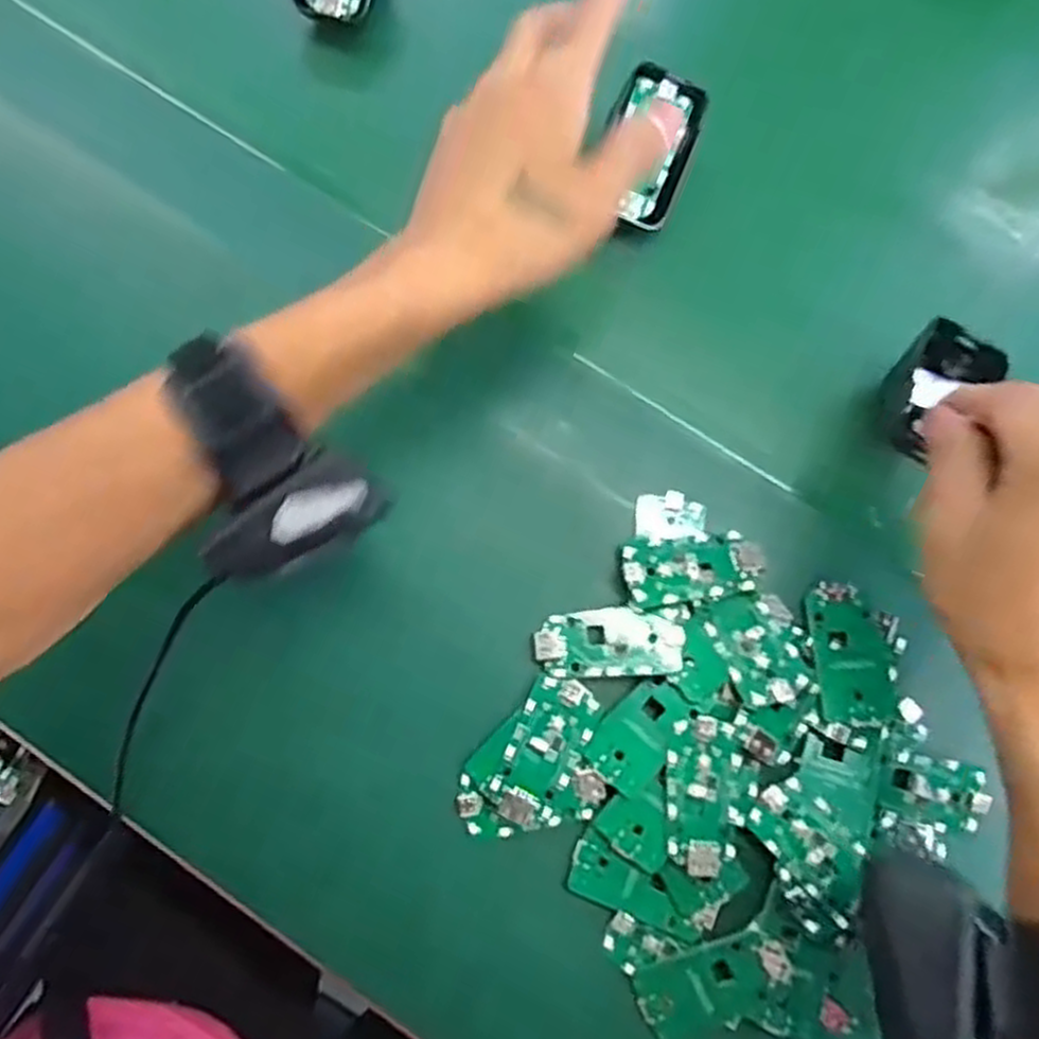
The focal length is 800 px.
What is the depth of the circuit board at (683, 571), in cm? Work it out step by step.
Edge pixels: (619, 573), (764, 565)
Physical span: about 6.5 cm
Apparent span = sqrt((764 - 619)^2 + (573 - 565)^2) = 145 px
Distance from the camera = focal length * physical span / apparent span = 800 * 6.5 / 145 = 35.9 cm
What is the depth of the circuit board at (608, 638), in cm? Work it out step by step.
Edge pixels: (532, 644), (685, 640)
Physical span: about 6.9 cm
Apparent span = sqrt((685 - 532)^2 + (644 - 640)^2) = 153 px
Distance from the camera = focal length * physical span / apparent span = 800 * 6.9 / 153 = 36.1 cm
